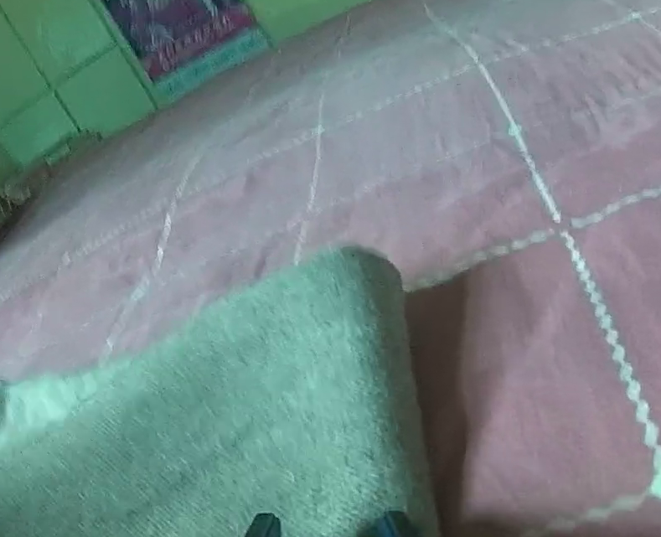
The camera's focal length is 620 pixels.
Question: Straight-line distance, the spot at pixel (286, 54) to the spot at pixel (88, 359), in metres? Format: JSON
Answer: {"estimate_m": 0.820}

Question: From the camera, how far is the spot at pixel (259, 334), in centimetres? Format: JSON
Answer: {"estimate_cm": 21.1}

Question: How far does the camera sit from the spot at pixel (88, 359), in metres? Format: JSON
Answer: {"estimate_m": 0.412}

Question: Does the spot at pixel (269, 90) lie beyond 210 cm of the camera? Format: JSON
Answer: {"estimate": false}

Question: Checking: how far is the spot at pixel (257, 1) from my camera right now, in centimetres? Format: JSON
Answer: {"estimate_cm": 182.0}

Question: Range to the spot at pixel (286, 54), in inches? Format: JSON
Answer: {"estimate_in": 43.0}

